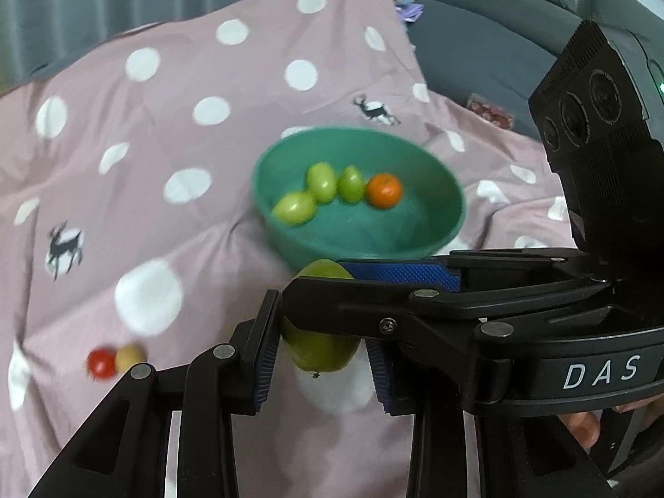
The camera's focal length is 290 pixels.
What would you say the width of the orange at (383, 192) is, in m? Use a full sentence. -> A gripper closing on the orange at (383, 192) needs an opening of about 0.046 meters.
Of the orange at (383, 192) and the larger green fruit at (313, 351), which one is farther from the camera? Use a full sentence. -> Of the larger green fruit at (313, 351) and the orange at (383, 192), the one with the larger depth is the orange.
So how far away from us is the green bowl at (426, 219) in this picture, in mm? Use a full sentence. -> The z-distance from the camera to the green bowl at (426, 219) is 315 millimeters.
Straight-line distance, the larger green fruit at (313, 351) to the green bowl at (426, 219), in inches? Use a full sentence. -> The larger green fruit at (313, 351) and the green bowl at (426, 219) sit about 10.1 inches from each other.
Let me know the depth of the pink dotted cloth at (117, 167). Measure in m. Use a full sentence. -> The pink dotted cloth at (117, 167) is at a depth of 0.360 meters.
